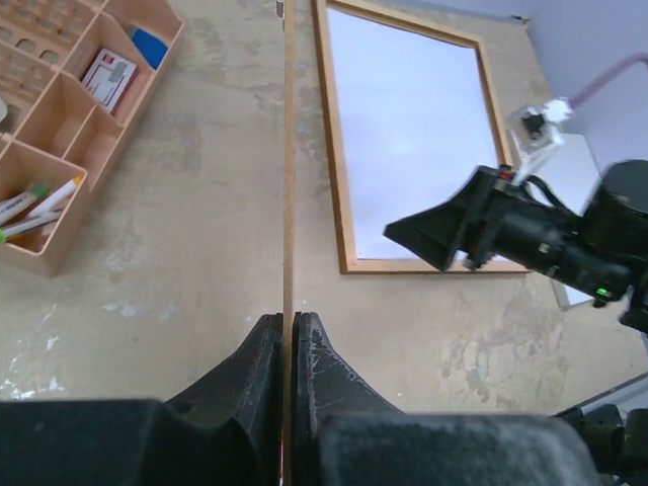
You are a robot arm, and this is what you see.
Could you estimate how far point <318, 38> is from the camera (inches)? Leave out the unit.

25.1

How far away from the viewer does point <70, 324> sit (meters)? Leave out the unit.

0.407

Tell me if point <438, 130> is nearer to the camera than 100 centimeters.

yep

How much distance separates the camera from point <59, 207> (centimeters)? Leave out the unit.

39.5

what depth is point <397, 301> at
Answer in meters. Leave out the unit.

0.574

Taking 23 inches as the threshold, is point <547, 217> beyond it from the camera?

nope

